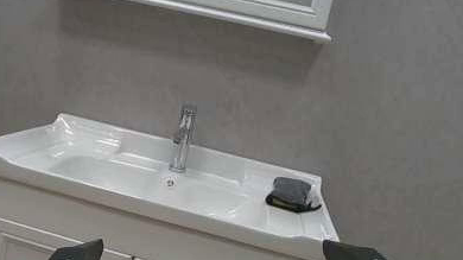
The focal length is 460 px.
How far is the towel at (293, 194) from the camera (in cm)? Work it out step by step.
Actual size ≈ 12.8 cm
Endpoints: (271, 188), (321, 202)
Size in the image = √((321 - 271)² + (202 - 188)²) = 52 px
Depth = focal length × actual size / size in the image = 460 × 12.8 / 52 = 113.2 cm
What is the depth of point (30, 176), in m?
0.967
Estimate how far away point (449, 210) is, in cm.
129.3
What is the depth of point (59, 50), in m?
1.406
